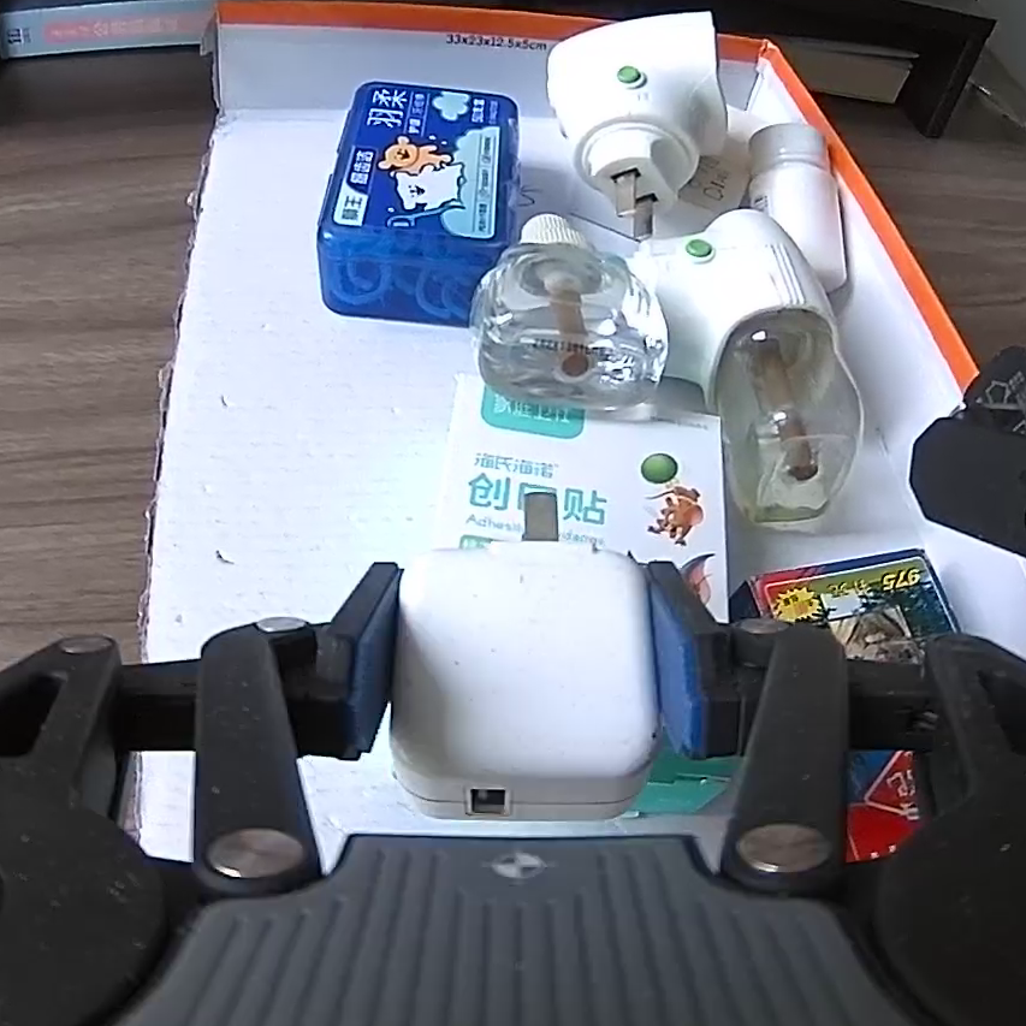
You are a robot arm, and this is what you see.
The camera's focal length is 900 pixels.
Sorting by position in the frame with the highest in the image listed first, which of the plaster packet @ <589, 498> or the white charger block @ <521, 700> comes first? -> The plaster packet
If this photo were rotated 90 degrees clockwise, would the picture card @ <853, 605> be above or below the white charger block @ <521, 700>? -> Below
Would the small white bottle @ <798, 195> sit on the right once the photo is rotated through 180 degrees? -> No
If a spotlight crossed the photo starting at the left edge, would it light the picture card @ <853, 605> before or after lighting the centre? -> After
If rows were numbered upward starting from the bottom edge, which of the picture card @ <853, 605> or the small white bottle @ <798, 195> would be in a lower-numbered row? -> The picture card
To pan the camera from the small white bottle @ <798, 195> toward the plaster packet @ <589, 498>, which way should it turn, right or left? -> Left
